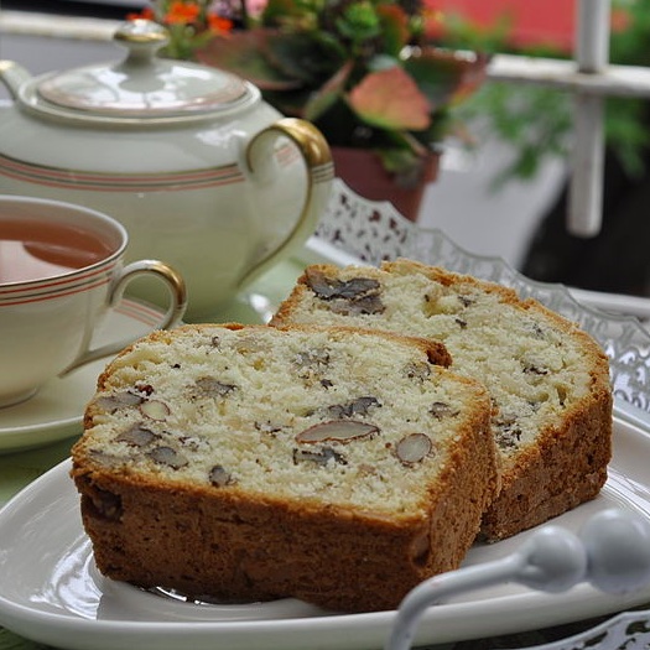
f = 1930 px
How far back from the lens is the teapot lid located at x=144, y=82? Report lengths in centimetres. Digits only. 69.8
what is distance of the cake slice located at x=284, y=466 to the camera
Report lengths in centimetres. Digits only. 53.4
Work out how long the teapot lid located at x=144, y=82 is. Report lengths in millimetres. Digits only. 75
